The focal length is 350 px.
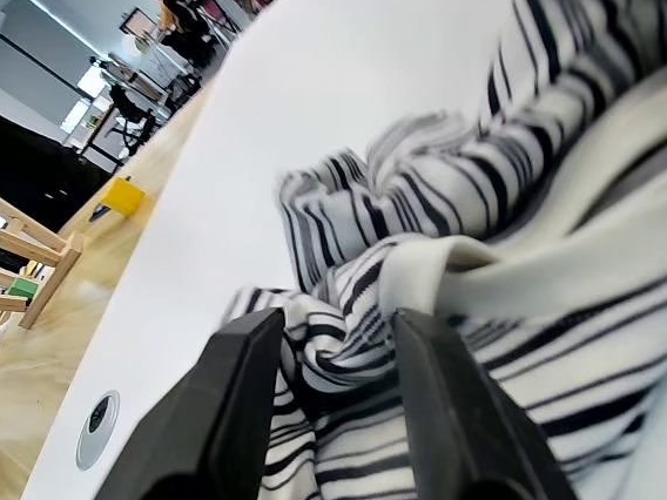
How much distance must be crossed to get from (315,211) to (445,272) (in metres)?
0.066

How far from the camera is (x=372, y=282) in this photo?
0.101 m

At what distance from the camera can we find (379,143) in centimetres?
16.7

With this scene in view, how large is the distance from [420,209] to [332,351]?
59 mm

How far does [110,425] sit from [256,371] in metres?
0.243

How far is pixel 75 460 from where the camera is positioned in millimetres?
249

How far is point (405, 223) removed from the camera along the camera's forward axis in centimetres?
12.8

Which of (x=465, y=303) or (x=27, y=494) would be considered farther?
(x=27, y=494)

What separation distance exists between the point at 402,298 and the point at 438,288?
1.4cm

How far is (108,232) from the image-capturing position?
0.615 metres

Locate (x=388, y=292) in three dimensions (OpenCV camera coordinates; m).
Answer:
(0.015, 0.012, 0.095)

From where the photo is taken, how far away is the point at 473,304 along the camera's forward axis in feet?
0.338

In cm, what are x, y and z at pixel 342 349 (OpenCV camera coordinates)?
(0.3, 3.2, 11.1)

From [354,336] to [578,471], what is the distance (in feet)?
0.224

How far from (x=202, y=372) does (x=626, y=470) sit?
4.24 inches

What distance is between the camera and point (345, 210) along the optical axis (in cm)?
14.0

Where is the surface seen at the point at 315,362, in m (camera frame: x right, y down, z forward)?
(-0.006, 0.037, 0.113)

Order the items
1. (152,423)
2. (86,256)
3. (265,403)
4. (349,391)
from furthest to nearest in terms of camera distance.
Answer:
(86,256)
(349,391)
(265,403)
(152,423)

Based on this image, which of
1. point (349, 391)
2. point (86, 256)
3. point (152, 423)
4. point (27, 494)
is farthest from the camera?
point (86, 256)

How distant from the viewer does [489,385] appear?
2.50 inches

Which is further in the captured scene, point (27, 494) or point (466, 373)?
point (27, 494)

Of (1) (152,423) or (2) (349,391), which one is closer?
(1) (152,423)

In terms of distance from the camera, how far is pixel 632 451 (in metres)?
0.088
